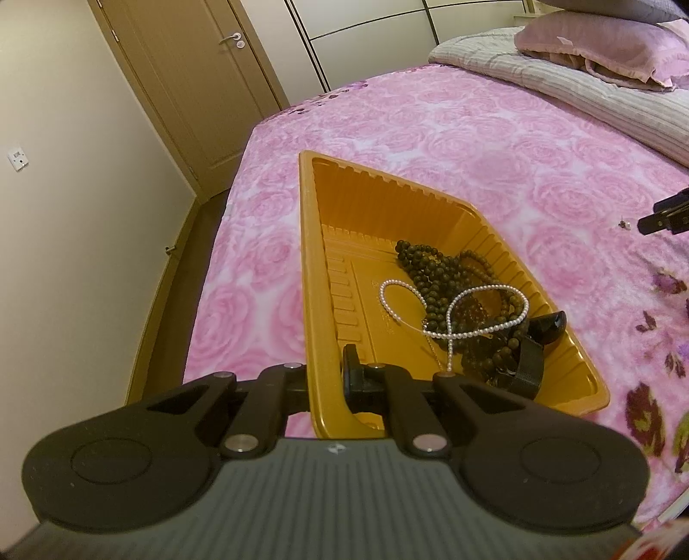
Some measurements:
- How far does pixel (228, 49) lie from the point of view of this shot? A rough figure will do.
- ~62 inches
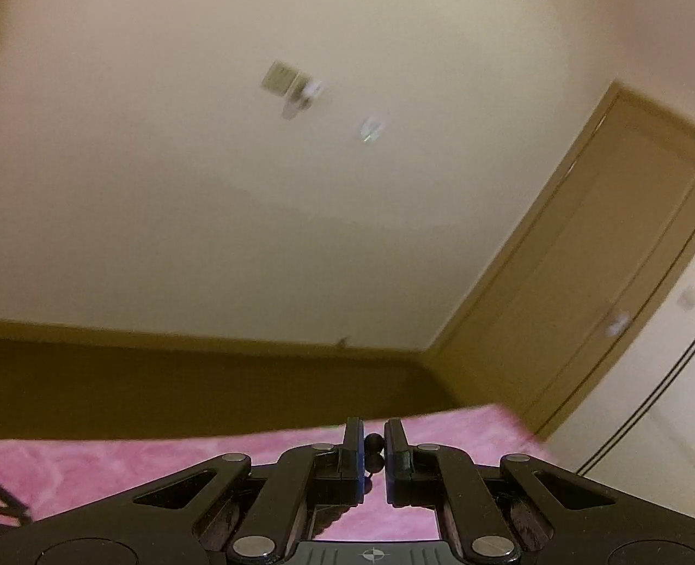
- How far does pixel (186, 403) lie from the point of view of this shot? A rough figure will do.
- ~51 inches
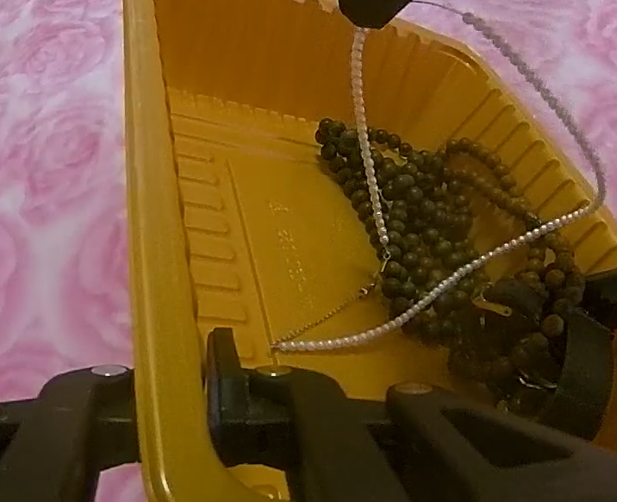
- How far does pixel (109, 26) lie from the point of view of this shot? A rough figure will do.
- ~20 inches
